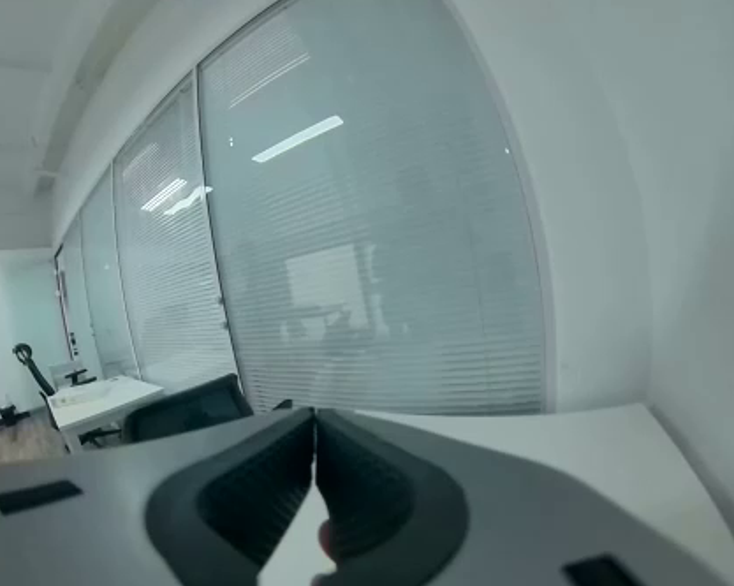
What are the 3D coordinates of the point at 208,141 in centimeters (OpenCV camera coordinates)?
(-66.8, -66.1, 91.1)

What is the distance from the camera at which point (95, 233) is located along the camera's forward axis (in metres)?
1.475

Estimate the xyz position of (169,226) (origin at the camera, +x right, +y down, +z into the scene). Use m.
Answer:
(-0.964, -0.327, 1.058)

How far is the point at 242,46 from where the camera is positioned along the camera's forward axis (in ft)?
2.598

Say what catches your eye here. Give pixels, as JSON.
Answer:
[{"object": "table", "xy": [627, 460]}]

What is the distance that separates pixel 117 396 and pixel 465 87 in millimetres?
2055

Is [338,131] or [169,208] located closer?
[338,131]

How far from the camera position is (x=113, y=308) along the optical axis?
4.711 feet

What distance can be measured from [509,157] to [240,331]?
1.055 meters

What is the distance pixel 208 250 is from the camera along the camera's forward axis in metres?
0.971

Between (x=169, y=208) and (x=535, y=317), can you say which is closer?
(x=535, y=317)

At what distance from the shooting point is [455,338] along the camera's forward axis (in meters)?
0.704

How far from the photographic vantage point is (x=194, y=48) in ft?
2.863

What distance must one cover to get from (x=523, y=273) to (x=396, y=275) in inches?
12.70

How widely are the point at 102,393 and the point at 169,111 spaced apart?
1.702m

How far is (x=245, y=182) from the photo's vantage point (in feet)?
2.839

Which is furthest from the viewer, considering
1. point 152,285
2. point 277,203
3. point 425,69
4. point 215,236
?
point 152,285

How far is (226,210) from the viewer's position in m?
0.915
